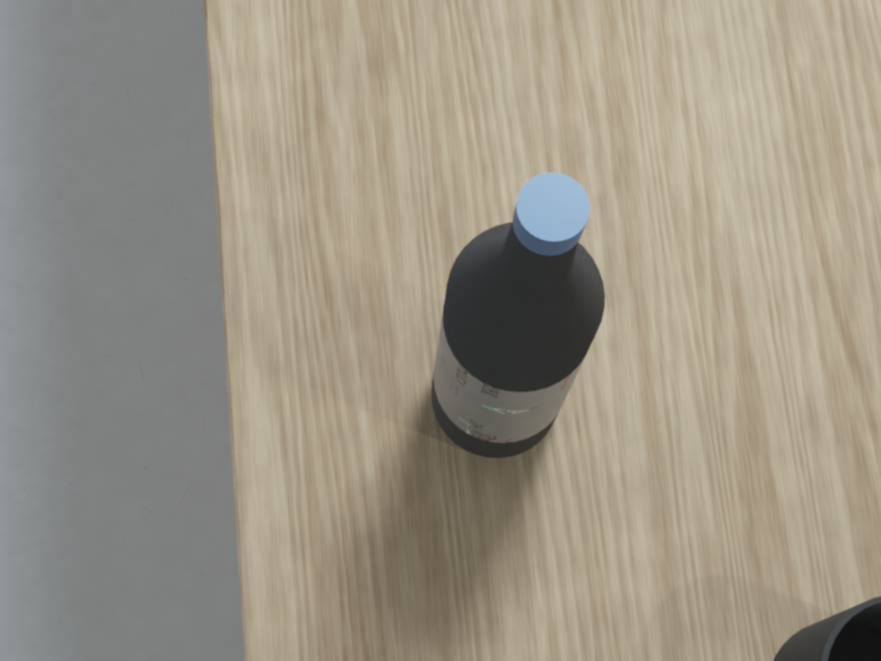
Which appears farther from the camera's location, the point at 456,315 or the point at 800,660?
the point at 800,660

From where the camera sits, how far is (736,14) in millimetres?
1010

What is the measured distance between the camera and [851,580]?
90.6cm

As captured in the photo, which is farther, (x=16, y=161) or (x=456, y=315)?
(x=16, y=161)

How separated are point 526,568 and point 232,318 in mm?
227

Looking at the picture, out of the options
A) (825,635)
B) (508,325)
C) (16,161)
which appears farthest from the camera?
(16,161)

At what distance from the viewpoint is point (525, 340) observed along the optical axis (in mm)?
722

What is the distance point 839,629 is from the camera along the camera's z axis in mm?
786

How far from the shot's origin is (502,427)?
33.27 inches

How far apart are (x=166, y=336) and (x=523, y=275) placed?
4.019ft

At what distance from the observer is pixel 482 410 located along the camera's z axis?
82.3 centimetres

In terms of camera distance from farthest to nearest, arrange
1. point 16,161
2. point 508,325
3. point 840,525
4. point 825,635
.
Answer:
1. point 16,161
2. point 840,525
3. point 825,635
4. point 508,325

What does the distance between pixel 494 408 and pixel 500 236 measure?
0.123 metres

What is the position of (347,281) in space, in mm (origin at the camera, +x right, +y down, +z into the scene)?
(-56, -29, 946)

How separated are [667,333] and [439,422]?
149 mm

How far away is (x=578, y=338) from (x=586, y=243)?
0.762 feet

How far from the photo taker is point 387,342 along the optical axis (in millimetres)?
935

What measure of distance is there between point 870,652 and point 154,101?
1.294 metres

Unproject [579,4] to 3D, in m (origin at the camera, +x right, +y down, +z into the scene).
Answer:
(0.089, -0.208, 1.007)

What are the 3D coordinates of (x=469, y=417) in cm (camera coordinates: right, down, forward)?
(1.6, 4.7, 84.7)

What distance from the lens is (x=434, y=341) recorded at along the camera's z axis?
3.074ft

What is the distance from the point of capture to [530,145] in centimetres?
97.7
